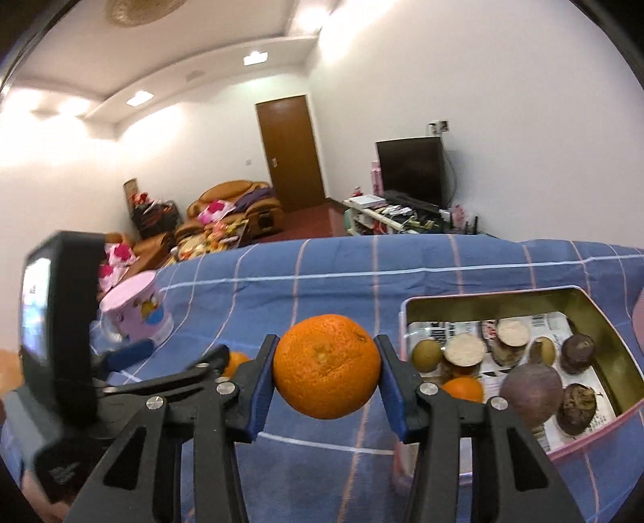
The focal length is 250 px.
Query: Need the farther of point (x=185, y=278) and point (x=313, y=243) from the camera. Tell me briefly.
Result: Given point (x=185, y=278) and point (x=313, y=243), the farther one from the lens is point (x=185, y=278).
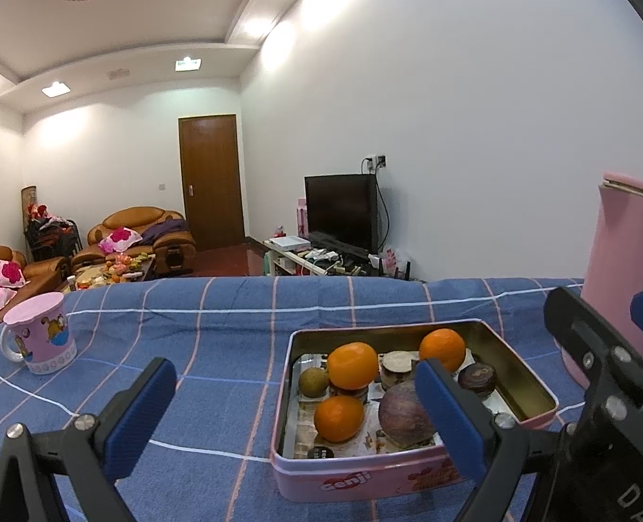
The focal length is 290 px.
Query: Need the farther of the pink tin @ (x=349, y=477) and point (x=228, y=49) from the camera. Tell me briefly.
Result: Given the pink tin @ (x=349, y=477) and point (x=228, y=49), the farther one from the lens is point (x=228, y=49).
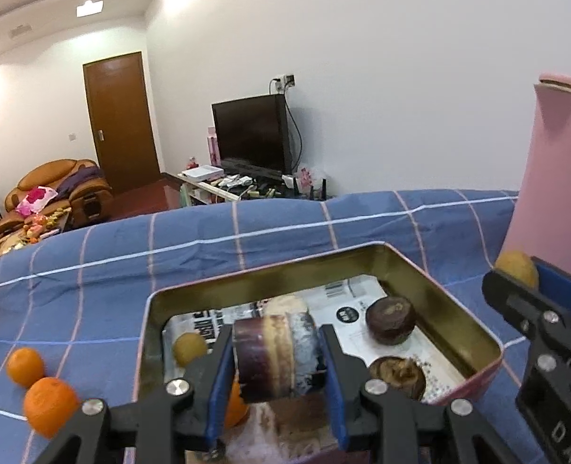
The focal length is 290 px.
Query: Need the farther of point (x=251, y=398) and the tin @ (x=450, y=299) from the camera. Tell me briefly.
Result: Given point (x=251, y=398) and the tin @ (x=450, y=299), the farther one from the lens is the tin @ (x=450, y=299).
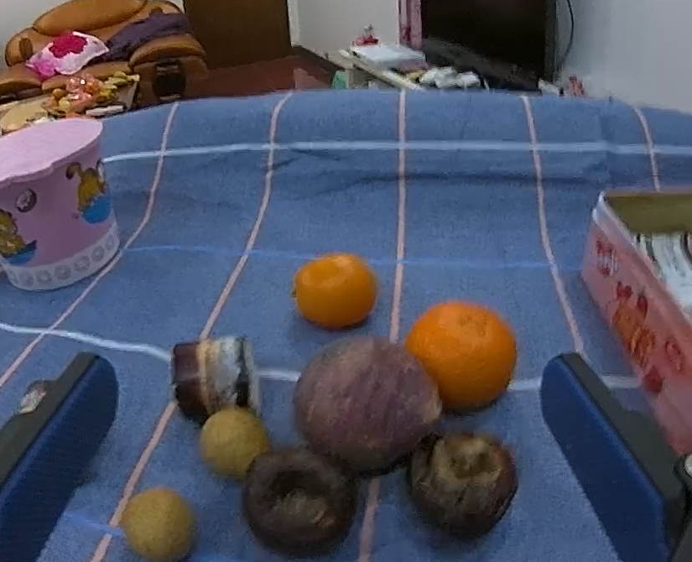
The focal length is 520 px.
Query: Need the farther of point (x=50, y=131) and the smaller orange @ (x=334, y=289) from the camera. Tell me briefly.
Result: Given point (x=50, y=131) and the smaller orange @ (x=334, y=289), the farther one from the lens is point (x=50, y=131).
